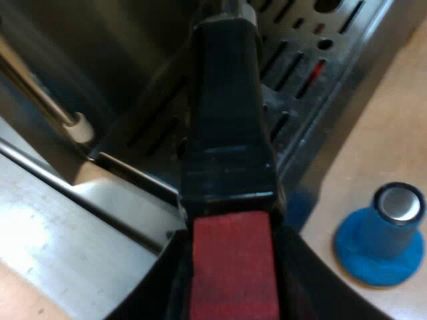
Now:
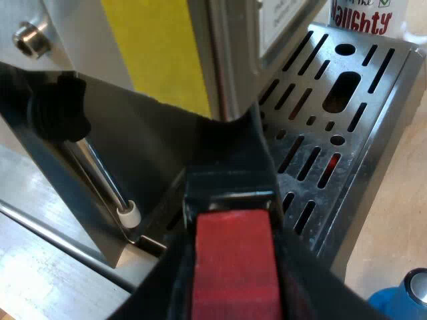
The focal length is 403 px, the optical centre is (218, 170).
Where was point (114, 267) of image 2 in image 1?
[73, 185]
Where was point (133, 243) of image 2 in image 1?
[92, 160]
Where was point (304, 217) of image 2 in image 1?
[275, 131]
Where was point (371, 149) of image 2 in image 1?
[362, 52]
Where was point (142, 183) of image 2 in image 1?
[95, 93]
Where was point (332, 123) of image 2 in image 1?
[322, 25]
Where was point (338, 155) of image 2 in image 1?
[323, 61]
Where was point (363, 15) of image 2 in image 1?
out of view
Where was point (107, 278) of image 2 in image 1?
[67, 195]
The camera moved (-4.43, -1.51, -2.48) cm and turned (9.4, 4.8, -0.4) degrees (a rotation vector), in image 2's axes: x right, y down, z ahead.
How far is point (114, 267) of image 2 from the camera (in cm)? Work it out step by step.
In image 1: (73, 185)
Lens distortion: small
Corrected for the turn = (73, 185) rotated by (-9.4, -4.8, 0.4) degrees = (30, 253)
Shift in x = 30 - 114 = -84 px
Pixels from centre = 30 - 218 = -188 px
Depth = (focal length * move right - pixels from centre * move ahead) / shift = (403 * (-4.43) - (-188) * (-2.48)) / (-84) = (-1785.29 - 466.24) / (-84) = -2251.53 / (-84) = 26.8 cm
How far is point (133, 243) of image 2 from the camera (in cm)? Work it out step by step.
In image 1: (92, 160)
Lens distortion: small
Corrected for the turn = (92, 160) rotated by (-9.4, -4.8, 0.4) degrees = (52, 226)
Shift in x = 52 - 133 = -81 px
Pixels from centre = 52 - 218 = -166 px
Depth = (focal length * move right - pixels from centre * move ahead) / shift = (403 * (-4.43) - (-166) * (-2.48)) / (-81) = (-1785.29 - 411.68) / (-81) = -2196.97 / (-81) = 27.1 cm
